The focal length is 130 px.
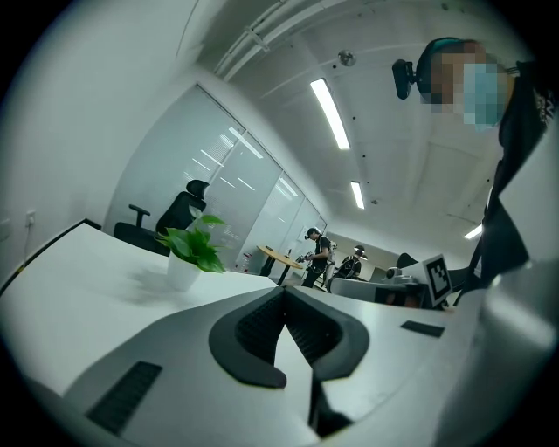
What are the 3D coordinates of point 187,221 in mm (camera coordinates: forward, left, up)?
(1091, 882, 13)

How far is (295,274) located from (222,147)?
3.655 metres

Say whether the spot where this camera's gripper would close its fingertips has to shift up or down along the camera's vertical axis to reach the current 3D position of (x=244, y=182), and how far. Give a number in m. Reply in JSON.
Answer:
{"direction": "up", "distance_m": 0.747}

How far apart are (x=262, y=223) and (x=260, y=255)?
2.319ft

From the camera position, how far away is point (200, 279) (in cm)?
39.8

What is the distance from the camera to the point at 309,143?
2.716 meters

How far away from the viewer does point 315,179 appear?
3513 millimetres

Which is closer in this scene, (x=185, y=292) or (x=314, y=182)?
(x=185, y=292)

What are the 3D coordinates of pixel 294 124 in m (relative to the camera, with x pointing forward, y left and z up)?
(2.375, -0.285, 2.057)

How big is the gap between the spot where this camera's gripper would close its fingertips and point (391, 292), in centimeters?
13.2

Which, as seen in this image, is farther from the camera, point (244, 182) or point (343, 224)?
point (343, 224)

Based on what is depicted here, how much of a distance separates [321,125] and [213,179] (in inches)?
91.95

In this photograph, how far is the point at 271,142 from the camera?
2322 mm

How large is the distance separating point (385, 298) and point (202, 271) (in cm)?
56.4

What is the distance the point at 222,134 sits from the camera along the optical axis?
171.0 centimetres

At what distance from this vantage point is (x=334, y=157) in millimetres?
2886

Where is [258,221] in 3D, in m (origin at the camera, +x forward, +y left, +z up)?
(2.604, 0.441, 0.027)

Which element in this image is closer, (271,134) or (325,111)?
(325,111)

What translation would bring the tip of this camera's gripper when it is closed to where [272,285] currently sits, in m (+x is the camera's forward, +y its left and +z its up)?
(0.595, 0.059, -0.301)

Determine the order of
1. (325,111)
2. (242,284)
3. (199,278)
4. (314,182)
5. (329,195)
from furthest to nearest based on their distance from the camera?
(329,195)
(314,182)
(325,111)
(242,284)
(199,278)

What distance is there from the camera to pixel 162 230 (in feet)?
3.380

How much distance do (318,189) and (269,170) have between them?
1.795 metres

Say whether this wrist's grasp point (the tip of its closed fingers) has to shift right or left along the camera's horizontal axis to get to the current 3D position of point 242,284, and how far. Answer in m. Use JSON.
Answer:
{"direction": "left", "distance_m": 0.181}

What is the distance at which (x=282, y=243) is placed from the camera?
3.204 m

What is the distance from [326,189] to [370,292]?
13.311 feet

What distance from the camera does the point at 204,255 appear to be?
0.313m

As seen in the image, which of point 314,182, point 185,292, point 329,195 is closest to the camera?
point 185,292
